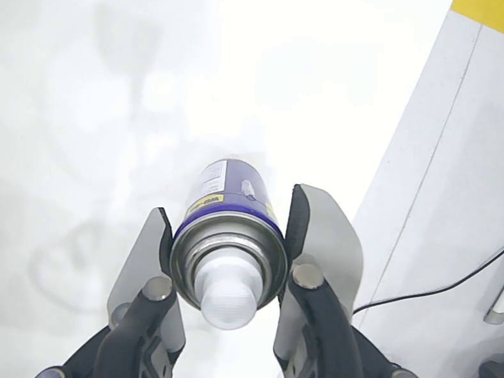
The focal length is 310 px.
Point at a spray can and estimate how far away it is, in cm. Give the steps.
Pixel: (229, 258)
Opposite edges: (170, 264), (278, 227)
Size in pixels = √((278 − 170)² + (264 − 227)²) = 114 px
True size ≈ 3.7 cm
Distance = focal length × true size / size in pixels = 310 × 3.7 / 114 = 10.1 cm
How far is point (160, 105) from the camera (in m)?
0.19
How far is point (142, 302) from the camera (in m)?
0.08
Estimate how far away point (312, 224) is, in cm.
10.0
